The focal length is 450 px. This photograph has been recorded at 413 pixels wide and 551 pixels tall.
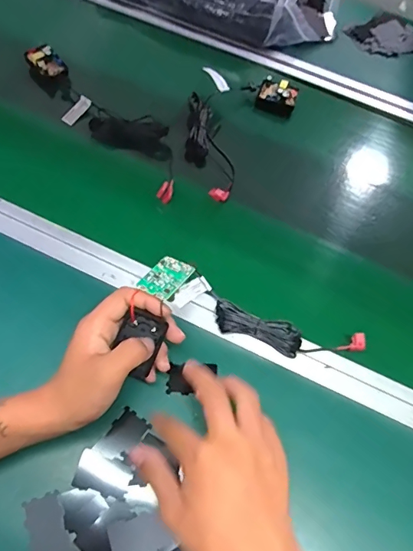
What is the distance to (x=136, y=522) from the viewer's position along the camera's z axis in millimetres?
405

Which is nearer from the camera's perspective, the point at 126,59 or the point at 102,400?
the point at 102,400

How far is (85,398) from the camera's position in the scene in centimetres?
37.1

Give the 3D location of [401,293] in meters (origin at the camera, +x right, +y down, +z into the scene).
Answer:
(0.239, 0.023, 0.548)

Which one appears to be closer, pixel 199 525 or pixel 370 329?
pixel 199 525

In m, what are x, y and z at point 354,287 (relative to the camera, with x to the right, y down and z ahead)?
(0.192, 0.016, 0.579)

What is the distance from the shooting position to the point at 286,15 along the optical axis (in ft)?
2.256

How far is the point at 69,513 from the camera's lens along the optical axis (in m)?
0.405

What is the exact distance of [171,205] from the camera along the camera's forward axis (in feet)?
2.203

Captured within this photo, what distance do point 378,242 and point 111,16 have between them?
2.254 ft

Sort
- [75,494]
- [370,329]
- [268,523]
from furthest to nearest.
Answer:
[370,329]
[75,494]
[268,523]

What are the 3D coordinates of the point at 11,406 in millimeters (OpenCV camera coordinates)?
(-165, 111, 380)

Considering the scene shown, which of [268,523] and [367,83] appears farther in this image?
[367,83]

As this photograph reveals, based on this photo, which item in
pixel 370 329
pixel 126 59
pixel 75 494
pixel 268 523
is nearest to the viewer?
pixel 268 523

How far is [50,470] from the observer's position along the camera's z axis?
1.374 feet

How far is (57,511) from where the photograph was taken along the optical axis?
40.6 cm

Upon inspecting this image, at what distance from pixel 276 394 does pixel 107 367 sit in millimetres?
262

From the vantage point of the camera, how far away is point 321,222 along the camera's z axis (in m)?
0.609

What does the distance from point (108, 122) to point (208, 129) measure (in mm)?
140

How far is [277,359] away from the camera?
0.484m

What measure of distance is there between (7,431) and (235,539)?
0.675 feet

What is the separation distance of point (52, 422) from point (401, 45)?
79.7 centimetres

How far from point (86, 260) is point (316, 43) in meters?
0.549
